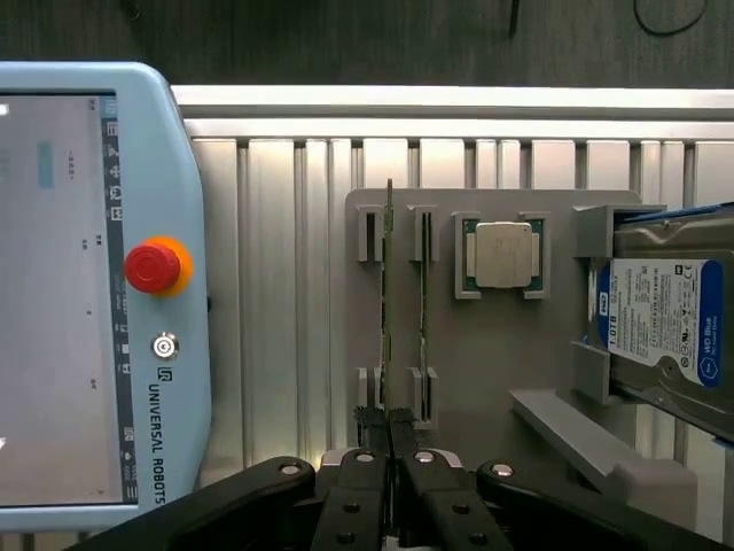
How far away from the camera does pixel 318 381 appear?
323 mm

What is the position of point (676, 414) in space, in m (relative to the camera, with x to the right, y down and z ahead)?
(0.158, 0.069, 0.228)

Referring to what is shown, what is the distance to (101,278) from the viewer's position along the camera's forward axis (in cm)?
28.1

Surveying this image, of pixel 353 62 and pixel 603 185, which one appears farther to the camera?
pixel 353 62

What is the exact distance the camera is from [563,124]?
0.319 metres

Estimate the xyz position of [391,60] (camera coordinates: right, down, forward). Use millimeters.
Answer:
(65, -562, 1145)

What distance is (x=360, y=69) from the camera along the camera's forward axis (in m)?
1.141

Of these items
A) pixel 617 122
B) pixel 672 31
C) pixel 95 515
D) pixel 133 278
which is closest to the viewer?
pixel 133 278

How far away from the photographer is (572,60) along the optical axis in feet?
3.829

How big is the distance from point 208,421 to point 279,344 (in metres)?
0.068

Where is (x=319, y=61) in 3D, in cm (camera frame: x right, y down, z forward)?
(-11.8, -55.5, 113.6)

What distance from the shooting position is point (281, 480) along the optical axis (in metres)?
0.095

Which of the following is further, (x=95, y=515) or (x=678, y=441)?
(x=678, y=441)

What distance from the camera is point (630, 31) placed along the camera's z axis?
1.174 metres

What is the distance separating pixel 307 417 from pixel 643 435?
249 mm

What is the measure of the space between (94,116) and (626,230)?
1.080 feet

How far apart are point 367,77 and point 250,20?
0.327 meters

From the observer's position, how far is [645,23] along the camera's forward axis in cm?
117.6

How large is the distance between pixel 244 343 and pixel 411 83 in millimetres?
1012

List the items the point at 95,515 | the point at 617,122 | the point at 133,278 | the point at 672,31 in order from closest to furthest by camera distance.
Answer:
the point at 133,278, the point at 95,515, the point at 617,122, the point at 672,31

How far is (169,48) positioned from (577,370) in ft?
3.978

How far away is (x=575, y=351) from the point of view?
317 millimetres

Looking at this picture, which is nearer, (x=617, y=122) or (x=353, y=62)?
(x=617, y=122)
